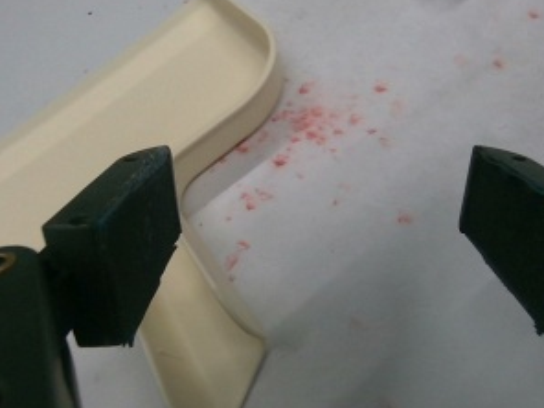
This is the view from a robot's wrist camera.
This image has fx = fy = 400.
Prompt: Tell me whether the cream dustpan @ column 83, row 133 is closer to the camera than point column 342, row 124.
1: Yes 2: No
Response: 2

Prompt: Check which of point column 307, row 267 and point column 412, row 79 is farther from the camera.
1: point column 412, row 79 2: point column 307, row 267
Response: 1

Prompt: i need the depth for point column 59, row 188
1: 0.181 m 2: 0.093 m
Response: 1

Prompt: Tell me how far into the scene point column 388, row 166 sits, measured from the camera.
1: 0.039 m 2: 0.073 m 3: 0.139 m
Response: 3

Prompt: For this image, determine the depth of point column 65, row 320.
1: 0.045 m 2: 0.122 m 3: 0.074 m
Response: 3

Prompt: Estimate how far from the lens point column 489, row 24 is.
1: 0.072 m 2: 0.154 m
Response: 2

